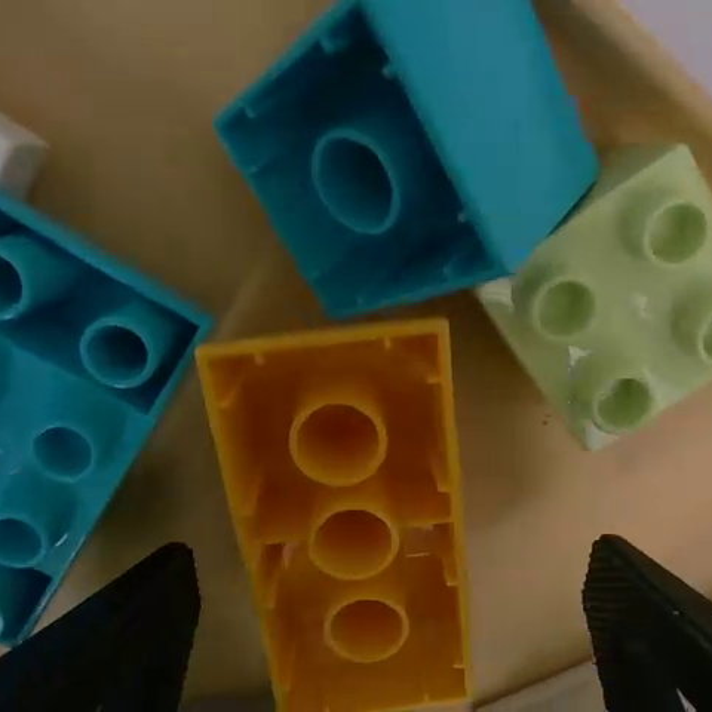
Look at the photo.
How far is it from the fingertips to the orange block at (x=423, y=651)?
1.4 cm.
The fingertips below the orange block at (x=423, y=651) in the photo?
No.
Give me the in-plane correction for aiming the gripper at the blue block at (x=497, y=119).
1.1 cm to the right / 6.9 cm up.
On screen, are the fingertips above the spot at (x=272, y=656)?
Yes.
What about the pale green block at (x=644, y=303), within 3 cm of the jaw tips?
No.
